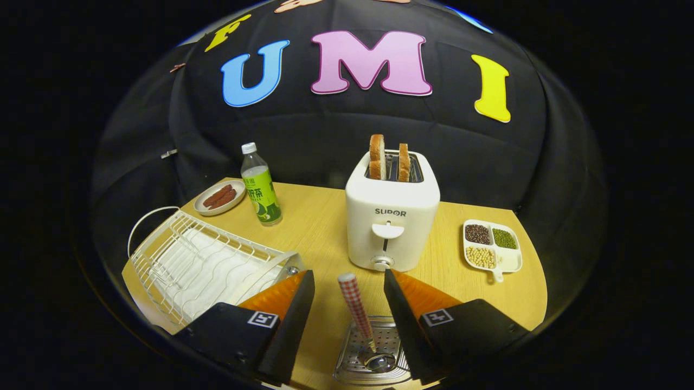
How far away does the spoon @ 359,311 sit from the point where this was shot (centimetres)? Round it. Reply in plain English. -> The estimated depth of the spoon @ 359,311 from the camera is 12 cm.
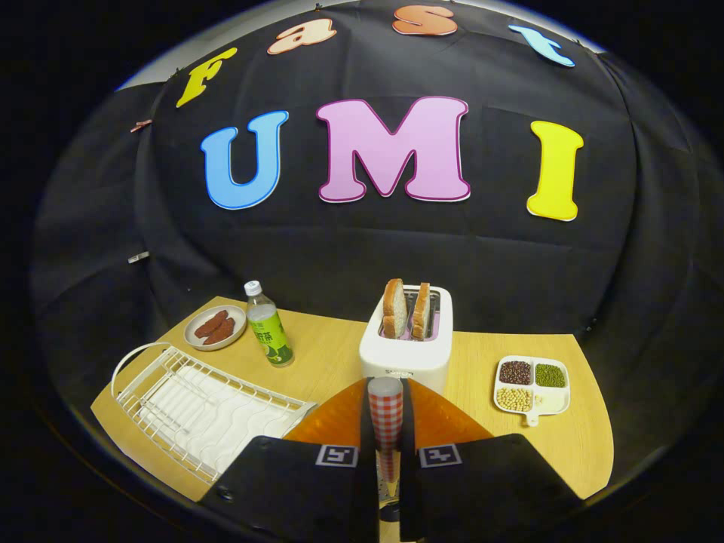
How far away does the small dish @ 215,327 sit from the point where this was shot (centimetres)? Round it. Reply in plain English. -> The estimated depth of the small dish @ 215,327 from the camera is 58 cm.
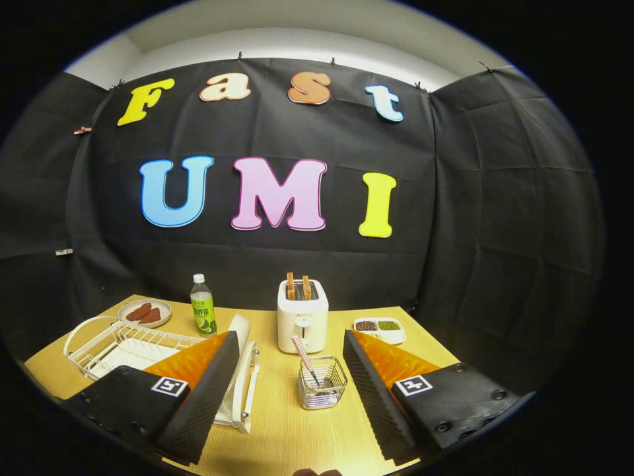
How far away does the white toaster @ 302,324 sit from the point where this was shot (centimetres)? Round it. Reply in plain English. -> The estimated depth of the white toaster @ 302,324 from the camera is 43 cm.
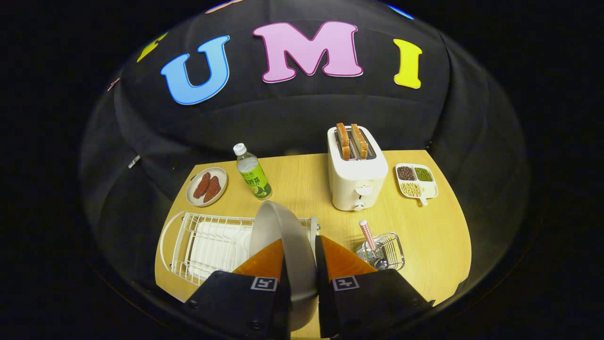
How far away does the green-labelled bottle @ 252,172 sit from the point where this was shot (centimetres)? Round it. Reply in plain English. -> The estimated depth of the green-labelled bottle @ 252,172 from the camera is 37 cm.
